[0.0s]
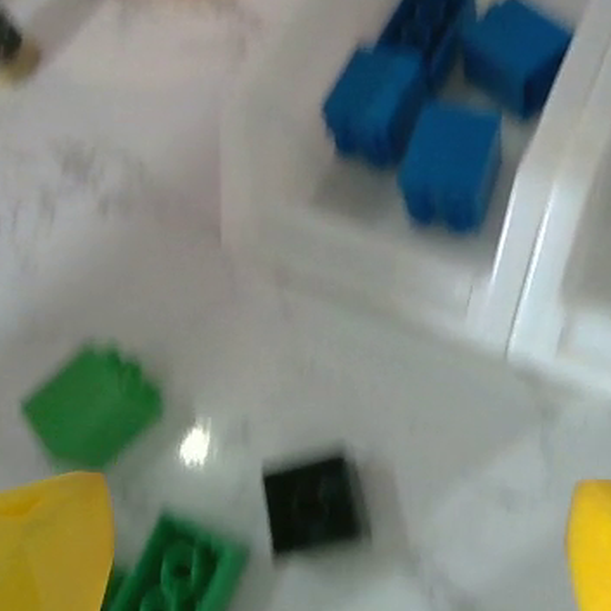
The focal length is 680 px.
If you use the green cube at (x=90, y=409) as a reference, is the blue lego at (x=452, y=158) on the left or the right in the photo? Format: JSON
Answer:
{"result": "right"}
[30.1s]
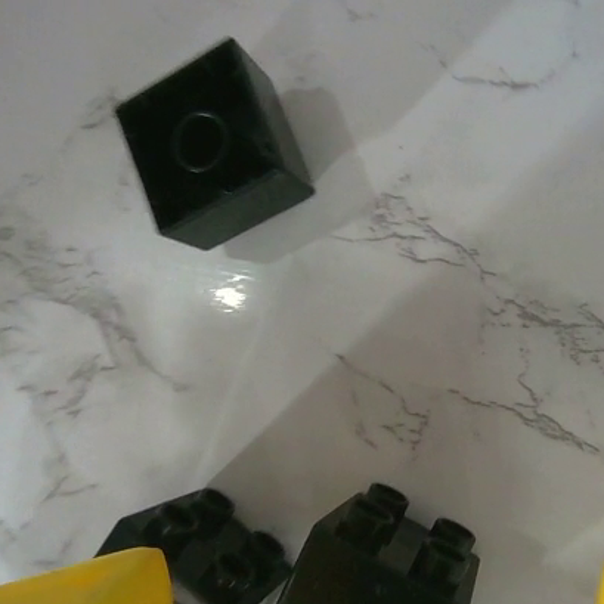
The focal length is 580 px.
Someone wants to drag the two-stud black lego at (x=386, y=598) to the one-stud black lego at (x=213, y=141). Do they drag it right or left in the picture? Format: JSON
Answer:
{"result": "left"}
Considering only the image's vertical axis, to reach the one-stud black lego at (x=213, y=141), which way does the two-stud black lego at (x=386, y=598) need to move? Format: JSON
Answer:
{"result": "up"}
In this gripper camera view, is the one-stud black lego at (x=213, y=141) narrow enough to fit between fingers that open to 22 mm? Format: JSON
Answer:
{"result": false}
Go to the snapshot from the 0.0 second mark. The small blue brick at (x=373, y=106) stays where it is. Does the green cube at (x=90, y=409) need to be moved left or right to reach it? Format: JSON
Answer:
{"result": "right"}
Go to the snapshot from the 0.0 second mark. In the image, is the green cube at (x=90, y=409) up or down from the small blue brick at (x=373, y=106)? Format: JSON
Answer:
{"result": "down"}
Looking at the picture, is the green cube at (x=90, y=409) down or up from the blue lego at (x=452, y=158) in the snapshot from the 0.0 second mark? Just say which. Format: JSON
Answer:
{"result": "down"}
